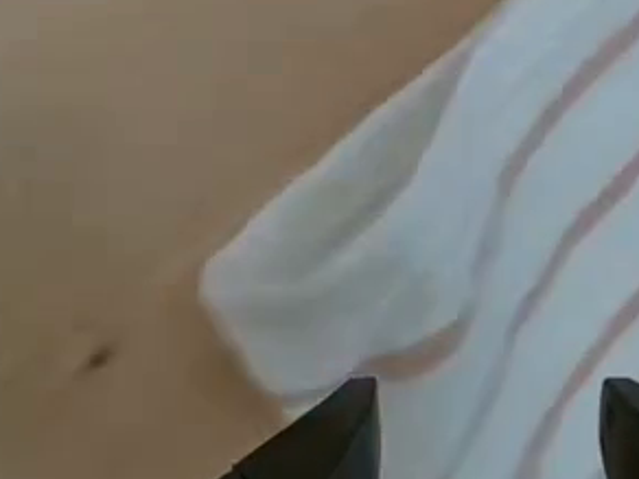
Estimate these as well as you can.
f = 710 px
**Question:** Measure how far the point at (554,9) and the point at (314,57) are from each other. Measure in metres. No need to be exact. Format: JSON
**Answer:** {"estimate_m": 0.07}

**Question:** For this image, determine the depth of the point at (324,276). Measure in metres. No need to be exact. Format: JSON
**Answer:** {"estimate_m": 0.16}

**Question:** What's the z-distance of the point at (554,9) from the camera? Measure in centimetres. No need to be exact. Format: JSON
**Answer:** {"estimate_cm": 19}

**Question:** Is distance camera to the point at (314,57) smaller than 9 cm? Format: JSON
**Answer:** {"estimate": false}

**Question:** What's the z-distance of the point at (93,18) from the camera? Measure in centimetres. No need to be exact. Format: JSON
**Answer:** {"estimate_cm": 15}

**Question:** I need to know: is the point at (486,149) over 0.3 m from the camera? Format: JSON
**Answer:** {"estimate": false}

